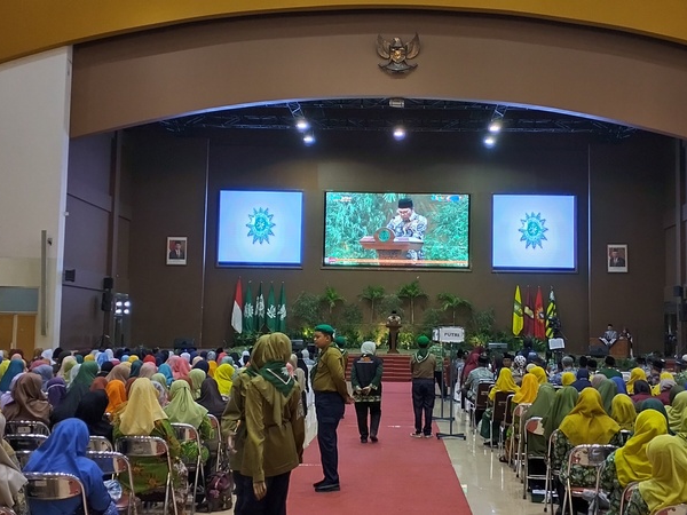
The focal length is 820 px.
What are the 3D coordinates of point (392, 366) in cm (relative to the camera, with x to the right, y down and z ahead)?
(125, 280, 2107)

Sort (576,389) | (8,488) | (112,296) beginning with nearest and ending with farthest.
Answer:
1. (8,488)
2. (576,389)
3. (112,296)

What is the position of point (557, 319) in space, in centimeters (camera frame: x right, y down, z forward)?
(624, 182, 2371)

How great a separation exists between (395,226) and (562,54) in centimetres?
819

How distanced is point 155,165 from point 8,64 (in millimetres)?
7098

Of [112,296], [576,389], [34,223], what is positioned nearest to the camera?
[576,389]

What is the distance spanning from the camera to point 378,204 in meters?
24.8

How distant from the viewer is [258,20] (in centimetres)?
1869

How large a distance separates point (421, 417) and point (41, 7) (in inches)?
504

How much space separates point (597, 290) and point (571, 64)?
8.33m

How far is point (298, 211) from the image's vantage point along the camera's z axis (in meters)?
24.9

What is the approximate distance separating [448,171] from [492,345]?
21.5ft

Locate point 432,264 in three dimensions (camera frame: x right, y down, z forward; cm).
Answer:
(267, 22, 2458)

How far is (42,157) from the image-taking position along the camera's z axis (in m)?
18.3

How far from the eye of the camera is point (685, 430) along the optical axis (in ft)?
16.6

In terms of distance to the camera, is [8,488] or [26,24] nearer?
[8,488]

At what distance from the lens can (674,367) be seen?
47.8ft

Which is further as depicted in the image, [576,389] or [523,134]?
[523,134]

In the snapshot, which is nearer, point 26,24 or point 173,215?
point 26,24

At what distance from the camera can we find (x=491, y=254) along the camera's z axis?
2453cm

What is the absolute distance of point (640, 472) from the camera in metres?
4.47

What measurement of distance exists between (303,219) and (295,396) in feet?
66.4

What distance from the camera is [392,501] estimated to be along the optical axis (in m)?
7.05
